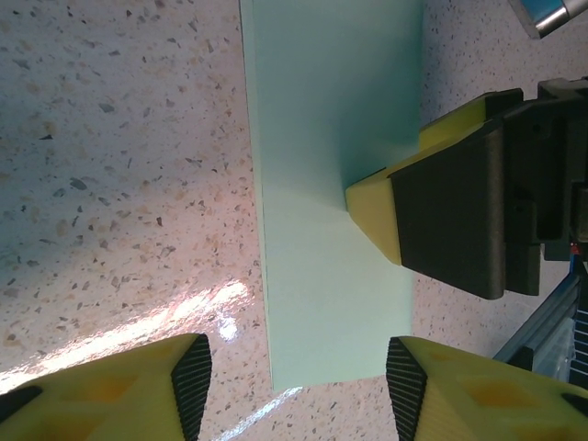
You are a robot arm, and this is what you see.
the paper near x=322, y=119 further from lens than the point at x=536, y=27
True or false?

True.

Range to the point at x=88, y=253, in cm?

About 11.9 centimeters.

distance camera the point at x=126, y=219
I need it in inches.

About 4.9 inches.

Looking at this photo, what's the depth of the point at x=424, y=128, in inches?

About 7.7 inches.

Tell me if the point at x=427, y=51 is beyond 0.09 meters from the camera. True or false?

True.

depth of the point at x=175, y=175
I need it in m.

About 0.134 meters.

